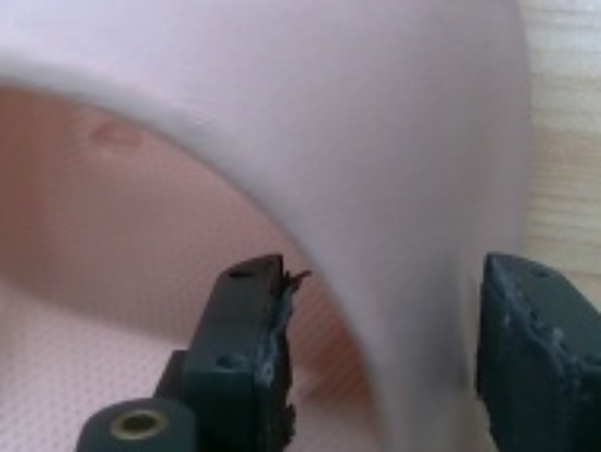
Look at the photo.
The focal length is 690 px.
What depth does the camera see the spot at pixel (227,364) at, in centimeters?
7.4
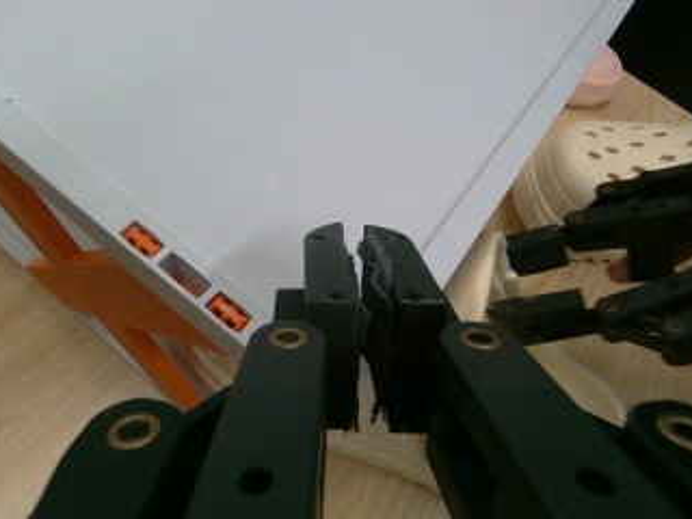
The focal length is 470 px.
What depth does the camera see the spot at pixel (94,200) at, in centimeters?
9.4
